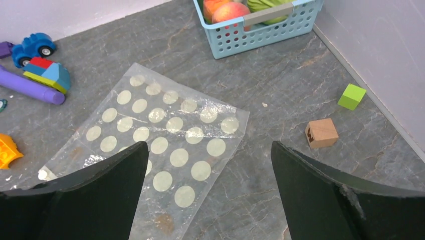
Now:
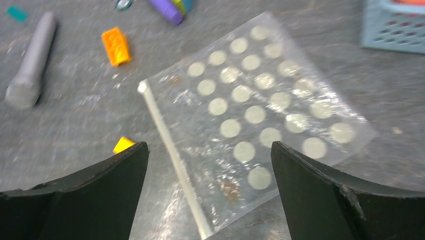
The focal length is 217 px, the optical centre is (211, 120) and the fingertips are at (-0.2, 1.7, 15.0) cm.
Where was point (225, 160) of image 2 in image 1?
[149, 197]
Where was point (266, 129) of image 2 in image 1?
[173, 152]
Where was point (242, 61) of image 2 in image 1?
[132, 108]
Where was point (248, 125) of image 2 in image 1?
[157, 157]
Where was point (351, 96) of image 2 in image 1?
[224, 96]
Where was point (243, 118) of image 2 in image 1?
[150, 154]
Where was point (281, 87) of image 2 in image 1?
[171, 113]
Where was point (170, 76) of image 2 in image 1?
[69, 150]
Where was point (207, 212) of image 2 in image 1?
out of view
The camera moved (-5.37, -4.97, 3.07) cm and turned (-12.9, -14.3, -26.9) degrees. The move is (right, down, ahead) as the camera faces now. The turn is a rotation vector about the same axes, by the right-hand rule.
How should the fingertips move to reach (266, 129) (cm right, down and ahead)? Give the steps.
Match in image 1: (173, 152)
Lens distortion: small
With the camera's turn undone = (173, 152) rotated by (12.9, 14.3, 26.9) degrees = (227, 96)
Shift in x = 227 − 266 = -39 px
Pixels from centre = 227 − 211 = 16 px
Depth = (focal length × move right − pixels from centre × move ahead) ÷ shift = (217 × (-5.37) − 16 × 3.07) ÷ (-39) = (-1165.29 − 49.12) ÷ (-39) = -1214.41 ÷ (-39) = 31.1 cm
Right of the camera = (x − centre x) × depth ÷ focal length = (266 − 211) × 31.1 ÷ 217 = 7.9 cm
Down from the camera = (y − centre y) × depth ÷ focal length = (129 − 120) × 31.1 ÷ 217 = 1.3 cm
Offset = (right, down, depth) − fingertips = (7.9, 1.3, 31.1) − (-0.2, 1.7, 15.0) = (8.1, -0.4, 16.1) cm
Between the fingers? no
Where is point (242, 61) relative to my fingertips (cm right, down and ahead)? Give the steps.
Match in image 1: (132, 108)
Lens distortion: small
With the camera's turn undone = (132, 108) rotated by (12.9, 14.3, 26.9) degrees = (210, 38)
Shift in x = 210 − 242 = -32 px
Pixels from centre = 210 − 211 = -1 px
Depth = (focal length × move right − pixels from centre × move ahead) ÷ shift = (217 × (-5.37) − (-1) × 3.07) ÷ (-32) = (-1165.29 − (-3.07)) ÷ (-32) = -1162.22 ÷ (-32) = 36.3 cm
Right of the camera ≈ 5.3 cm
Down from the camera ≈ -10.0 cm
Offset = (right, down, depth) − fingertips = (5.3, -10.0, 36.3) − (-0.2, 1.7, 15.0) = (5.5, -11.7, 21.3) cm
Between the fingers? no
